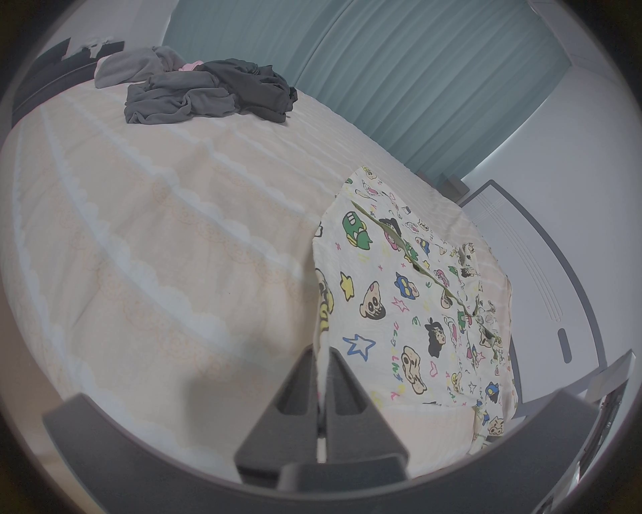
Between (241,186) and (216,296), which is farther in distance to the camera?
(241,186)

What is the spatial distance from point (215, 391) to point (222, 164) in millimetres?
216

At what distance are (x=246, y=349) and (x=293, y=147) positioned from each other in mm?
324

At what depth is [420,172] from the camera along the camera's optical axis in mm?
1410

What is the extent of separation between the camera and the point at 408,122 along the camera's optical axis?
1.110 meters

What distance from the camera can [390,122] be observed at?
1140 millimetres

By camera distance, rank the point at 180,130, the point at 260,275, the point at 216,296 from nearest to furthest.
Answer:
the point at 216,296 < the point at 260,275 < the point at 180,130

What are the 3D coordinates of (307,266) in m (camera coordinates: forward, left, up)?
(0.157, 0.012, -0.008)

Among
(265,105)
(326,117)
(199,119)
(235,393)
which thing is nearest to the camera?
(235,393)

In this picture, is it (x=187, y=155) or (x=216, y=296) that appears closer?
(x=216, y=296)

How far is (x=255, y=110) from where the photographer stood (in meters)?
0.285

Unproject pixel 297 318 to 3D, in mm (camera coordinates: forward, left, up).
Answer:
(126, 18, -46)

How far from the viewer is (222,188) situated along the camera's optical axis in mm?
154

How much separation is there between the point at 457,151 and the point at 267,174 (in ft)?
6.049

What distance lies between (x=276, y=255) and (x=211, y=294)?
0.206ft

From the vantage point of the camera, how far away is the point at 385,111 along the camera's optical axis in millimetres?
1085

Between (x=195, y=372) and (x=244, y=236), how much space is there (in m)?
0.107

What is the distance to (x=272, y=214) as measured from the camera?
172 mm

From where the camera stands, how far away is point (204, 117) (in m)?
0.206

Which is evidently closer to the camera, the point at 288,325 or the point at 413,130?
the point at 288,325

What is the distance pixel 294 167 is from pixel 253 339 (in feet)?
0.776

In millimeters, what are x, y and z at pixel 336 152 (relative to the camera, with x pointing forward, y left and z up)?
(395, -39, 264)

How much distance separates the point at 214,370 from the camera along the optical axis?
0.079 metres
